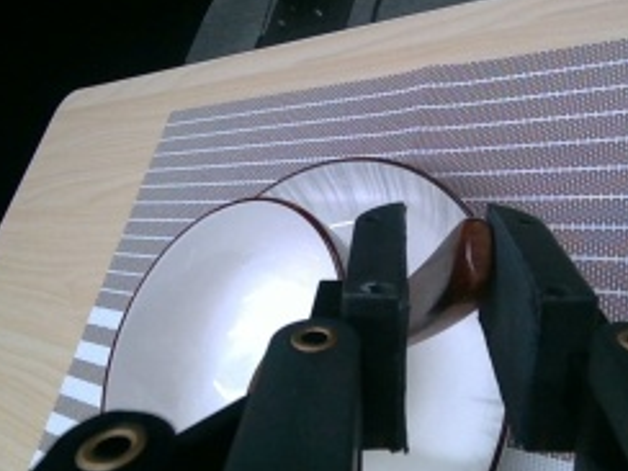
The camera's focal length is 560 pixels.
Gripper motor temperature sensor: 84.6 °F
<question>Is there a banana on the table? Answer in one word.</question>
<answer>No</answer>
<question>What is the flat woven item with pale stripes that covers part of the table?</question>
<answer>A placemat</answer>
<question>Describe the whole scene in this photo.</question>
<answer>A black robotic gripper is closing around a glossy brown, handle-like piece above some white dishes with dark brown rims. The dishes rest on a striped woven placemat on a light wooden table. The area beyond the table's edge is mostly dark.</answer>
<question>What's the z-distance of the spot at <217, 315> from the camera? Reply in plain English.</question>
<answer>In this image, the depth of the spot at <217, 315> is roughly 9.6 inches.</answer>
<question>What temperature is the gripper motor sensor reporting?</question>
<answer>The gripper motor sensor is reporting 84.6 °F.</answer>
